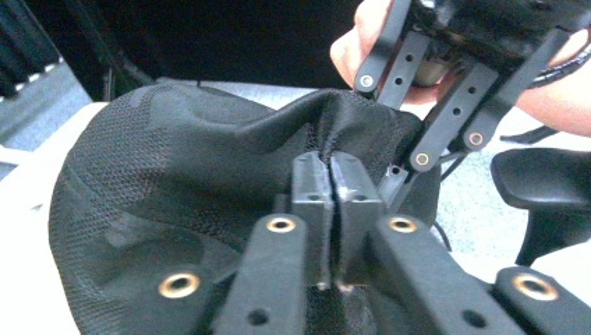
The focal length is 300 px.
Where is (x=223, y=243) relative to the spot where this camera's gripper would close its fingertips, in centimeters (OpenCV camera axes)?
(-3.8, 2.3, 0.7)

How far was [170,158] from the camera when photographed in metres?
0.11

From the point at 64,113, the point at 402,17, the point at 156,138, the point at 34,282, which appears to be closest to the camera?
the point at 156,138

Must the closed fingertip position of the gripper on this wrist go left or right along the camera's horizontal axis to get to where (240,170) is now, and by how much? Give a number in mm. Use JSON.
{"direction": "left", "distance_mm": 30}

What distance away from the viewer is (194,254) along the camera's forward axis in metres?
0.12

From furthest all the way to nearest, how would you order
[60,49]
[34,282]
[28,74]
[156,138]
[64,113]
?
[28,74] > [64,113] > [60,49] > [34,282] > [156,138]

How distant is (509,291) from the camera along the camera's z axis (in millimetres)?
56

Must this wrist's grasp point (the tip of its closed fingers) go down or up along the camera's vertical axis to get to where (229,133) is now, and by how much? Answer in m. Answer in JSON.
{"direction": "up", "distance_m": 0.020}

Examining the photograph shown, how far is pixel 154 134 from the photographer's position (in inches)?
4.26

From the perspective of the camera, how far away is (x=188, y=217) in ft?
0.37

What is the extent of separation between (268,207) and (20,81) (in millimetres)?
2680

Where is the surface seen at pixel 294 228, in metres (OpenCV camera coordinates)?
(0.000, 0.014, 0.071)

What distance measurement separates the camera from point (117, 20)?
1.30 meters

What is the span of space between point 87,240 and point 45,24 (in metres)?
1.56

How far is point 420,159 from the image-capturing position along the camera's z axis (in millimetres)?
136

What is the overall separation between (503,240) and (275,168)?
4.500 ft

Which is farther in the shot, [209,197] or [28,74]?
[28,74]

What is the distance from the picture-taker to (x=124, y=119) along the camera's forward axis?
0.11 meters

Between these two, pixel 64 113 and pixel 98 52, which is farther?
pixel 64 113

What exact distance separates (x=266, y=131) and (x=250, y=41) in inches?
44.28

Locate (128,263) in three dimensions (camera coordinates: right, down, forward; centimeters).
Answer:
(-6.0, 3.4, 10.9)

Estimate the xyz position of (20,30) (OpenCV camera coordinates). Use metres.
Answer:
(-1.756, -0.878, 1.921)

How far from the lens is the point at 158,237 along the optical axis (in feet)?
0.36

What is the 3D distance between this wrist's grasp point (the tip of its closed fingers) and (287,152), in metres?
0.02

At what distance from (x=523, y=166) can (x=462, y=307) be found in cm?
41.5

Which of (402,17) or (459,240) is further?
(459,240)

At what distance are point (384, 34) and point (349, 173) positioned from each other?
0.08 m
